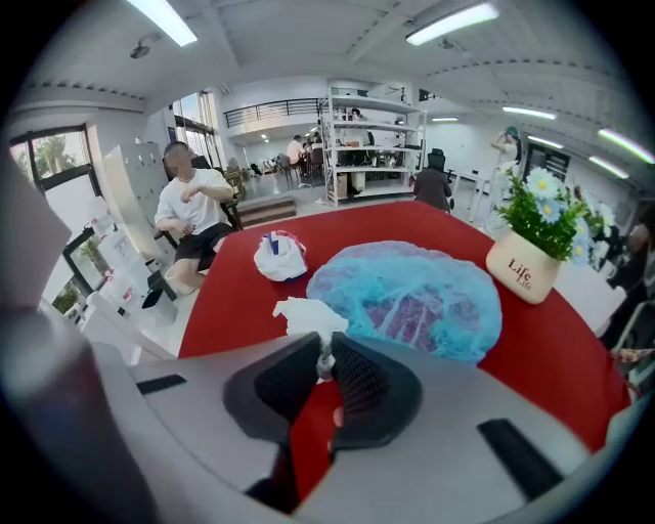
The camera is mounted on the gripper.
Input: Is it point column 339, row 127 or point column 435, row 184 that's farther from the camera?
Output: Point column 339, row 127
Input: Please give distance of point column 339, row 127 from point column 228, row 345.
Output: 313.8 cm
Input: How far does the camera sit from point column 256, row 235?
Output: 34.1 cm
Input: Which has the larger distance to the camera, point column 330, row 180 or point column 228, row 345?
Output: Point column 330, row 180
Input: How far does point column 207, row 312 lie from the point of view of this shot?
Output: 17.6 cm
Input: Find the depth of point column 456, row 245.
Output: 24.8 cm
